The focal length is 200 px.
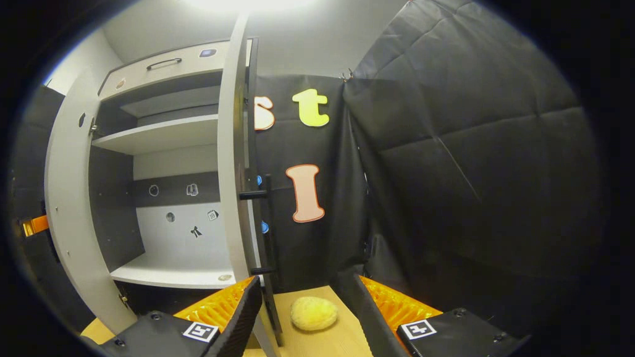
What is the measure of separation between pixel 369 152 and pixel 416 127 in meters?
0.35

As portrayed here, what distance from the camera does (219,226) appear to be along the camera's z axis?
565 millimetres

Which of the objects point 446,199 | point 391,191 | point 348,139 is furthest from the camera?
point 348,139

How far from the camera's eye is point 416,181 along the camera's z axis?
23.18 inches

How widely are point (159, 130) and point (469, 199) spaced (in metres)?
0.75

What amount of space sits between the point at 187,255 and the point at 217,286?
0.28 m

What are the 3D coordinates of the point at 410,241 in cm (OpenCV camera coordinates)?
(36.0, 26.5, 66.4)

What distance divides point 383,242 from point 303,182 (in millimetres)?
517

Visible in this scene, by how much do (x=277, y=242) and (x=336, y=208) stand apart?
349 millimetres

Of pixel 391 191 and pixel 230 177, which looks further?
pixel 391 191

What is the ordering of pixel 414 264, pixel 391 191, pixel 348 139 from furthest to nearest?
1. pixel 348 139
2. pixel 391 191
3. pixel 414 264

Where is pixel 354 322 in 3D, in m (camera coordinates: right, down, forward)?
(0.151, 0.597, 0.542)

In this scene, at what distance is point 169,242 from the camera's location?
49.7 cm

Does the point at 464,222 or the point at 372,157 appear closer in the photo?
the point at 464,222

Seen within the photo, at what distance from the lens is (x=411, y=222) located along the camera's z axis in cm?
65.3

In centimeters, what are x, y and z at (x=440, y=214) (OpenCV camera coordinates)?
(36.2, 10.8, 49.2)

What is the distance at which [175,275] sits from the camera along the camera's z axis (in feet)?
1.20

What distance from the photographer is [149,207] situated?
487 millimetres

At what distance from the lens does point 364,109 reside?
85.5cm

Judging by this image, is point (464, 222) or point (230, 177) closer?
point (230, 177)

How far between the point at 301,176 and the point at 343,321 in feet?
2.40

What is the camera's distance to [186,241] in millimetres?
521

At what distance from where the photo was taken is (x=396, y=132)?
25.70 inches
